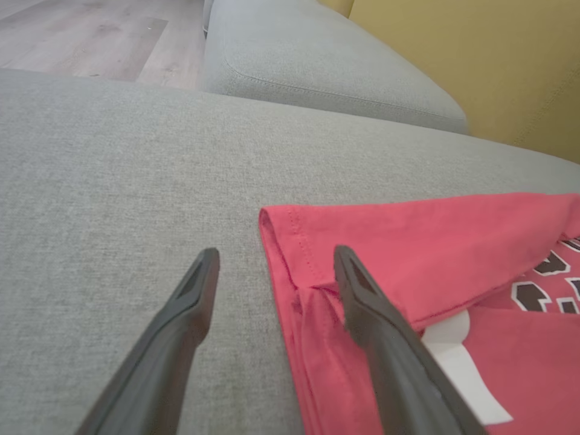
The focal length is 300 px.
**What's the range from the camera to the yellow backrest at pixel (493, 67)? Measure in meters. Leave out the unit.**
0.673

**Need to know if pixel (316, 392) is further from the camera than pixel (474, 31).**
No

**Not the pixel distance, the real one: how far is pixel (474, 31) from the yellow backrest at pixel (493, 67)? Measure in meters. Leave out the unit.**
0.130

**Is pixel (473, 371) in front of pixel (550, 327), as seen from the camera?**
Yes

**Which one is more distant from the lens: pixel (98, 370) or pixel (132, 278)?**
pixel (132, 278)

